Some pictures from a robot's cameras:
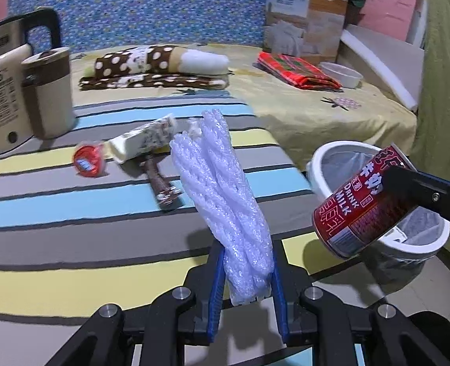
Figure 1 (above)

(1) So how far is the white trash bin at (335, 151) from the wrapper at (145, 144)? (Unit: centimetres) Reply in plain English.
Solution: Around 29.0 cm, point to point.
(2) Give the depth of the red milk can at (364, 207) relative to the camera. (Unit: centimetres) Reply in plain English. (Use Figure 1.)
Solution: It's roughly 14.1 cm from the lens.
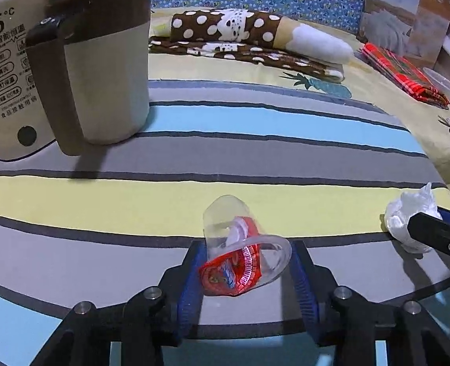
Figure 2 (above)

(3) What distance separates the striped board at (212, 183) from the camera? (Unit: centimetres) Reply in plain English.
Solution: Around 17.0 cm.
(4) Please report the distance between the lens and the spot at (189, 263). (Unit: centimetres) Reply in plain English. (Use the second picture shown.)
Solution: Maybe 9.8 cm.
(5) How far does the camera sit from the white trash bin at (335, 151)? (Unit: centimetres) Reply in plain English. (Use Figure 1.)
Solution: 36.9 cm, roughly.
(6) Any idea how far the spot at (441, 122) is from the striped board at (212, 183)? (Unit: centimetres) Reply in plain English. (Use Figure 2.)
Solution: Somewhere around 72.9 cm.
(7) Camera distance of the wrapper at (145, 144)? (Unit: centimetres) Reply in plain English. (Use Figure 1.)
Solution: The wrapper at (145, 144) sits about 26.8 cm away.
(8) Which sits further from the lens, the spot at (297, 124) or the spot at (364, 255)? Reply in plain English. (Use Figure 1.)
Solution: That's the spot at (297, 124).
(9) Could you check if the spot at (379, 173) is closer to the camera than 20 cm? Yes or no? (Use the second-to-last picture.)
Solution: yes
